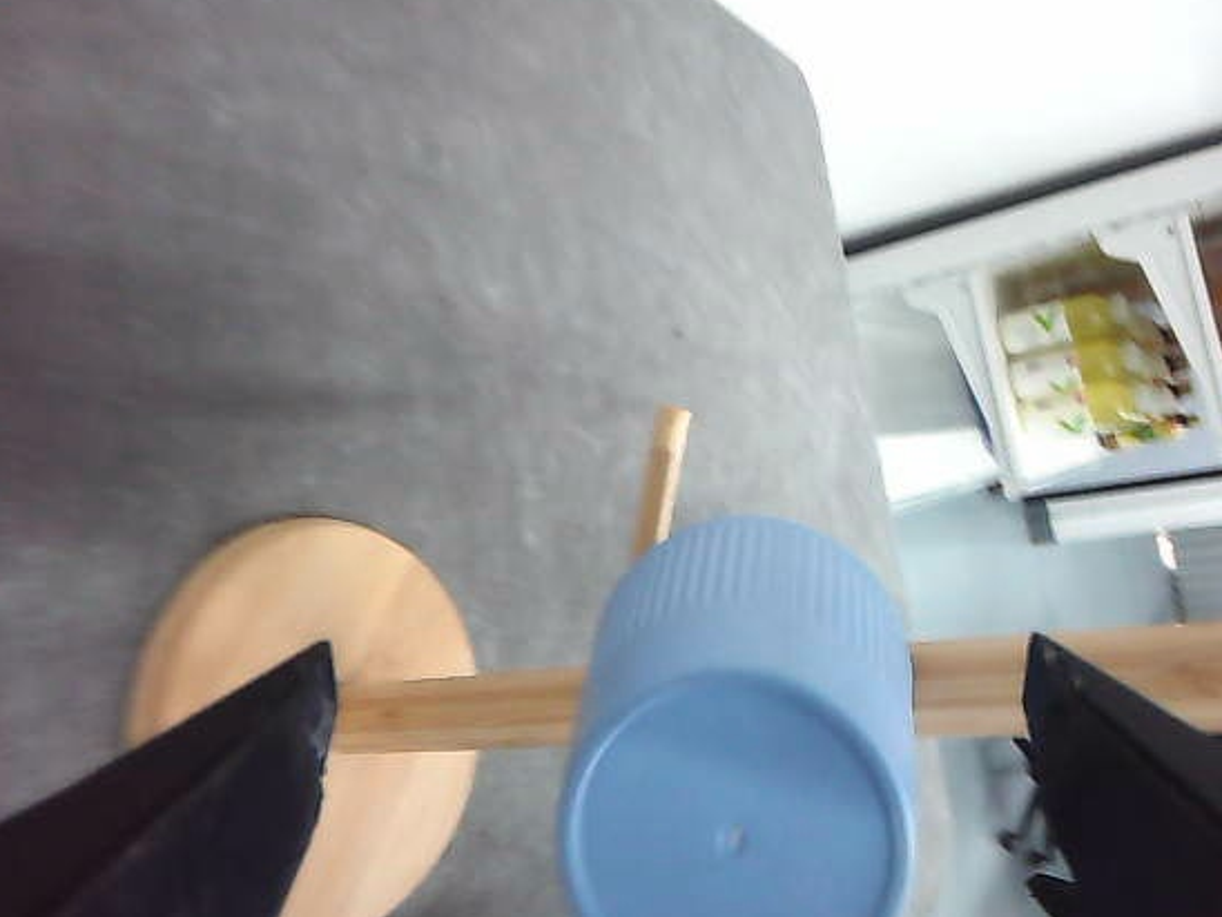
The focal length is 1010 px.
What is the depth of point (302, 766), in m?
0.11
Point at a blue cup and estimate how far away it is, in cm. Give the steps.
Position in the image: (739, 804)
Edge pixels: (576, 741), (910, 741)
Span in the image = 910 − 576 = 334 px
Real span ≈ 5.7 cm
Depth = focal length × real span / span in the image = 1010 × 5.7 / 334 = 17.2 cm
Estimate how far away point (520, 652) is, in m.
0.49
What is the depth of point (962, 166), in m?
1.36
